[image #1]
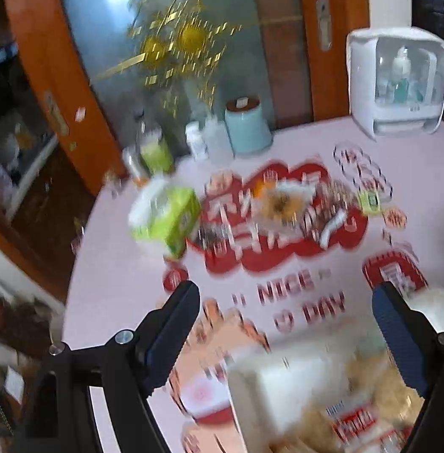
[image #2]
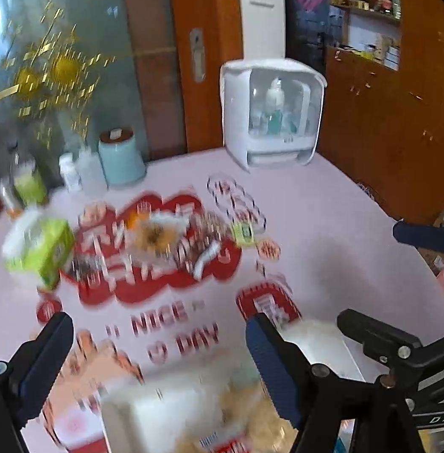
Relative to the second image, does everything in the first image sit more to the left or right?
right
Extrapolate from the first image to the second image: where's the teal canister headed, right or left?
left
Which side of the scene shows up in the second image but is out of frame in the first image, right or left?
right
